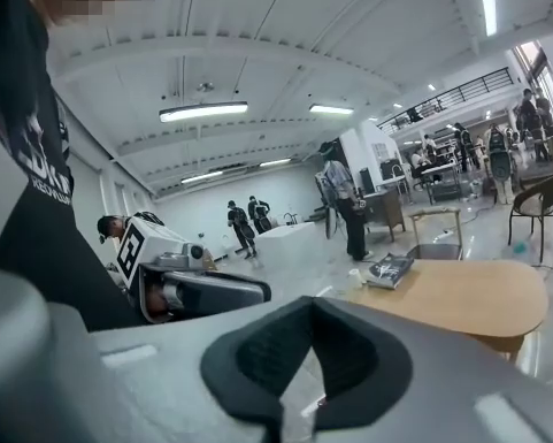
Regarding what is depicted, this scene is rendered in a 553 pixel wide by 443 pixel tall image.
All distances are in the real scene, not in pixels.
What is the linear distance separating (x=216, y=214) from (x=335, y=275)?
3.827 metres

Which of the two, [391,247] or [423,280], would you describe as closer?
[423,280]

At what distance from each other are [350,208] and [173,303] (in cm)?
222.6

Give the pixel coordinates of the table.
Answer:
[473, 297]

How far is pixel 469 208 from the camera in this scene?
1.810 metres

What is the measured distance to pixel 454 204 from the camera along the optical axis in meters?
2.312

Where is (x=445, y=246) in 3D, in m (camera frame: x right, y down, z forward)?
(1.180, 0.205, 0.873)

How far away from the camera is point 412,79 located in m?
2.379

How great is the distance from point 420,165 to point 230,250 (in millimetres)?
5680

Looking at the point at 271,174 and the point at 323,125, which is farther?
the point at 271,174

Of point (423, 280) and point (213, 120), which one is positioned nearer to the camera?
point (423, 280)

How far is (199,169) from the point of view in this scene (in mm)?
4509

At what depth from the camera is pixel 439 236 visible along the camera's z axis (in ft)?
5.300

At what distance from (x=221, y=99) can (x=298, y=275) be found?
9.650ft

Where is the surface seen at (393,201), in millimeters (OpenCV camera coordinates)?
(1757, -286, 2228)

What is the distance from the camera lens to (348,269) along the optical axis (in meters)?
2.078

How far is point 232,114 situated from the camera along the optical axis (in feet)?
9.419

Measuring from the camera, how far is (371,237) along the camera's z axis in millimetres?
2747
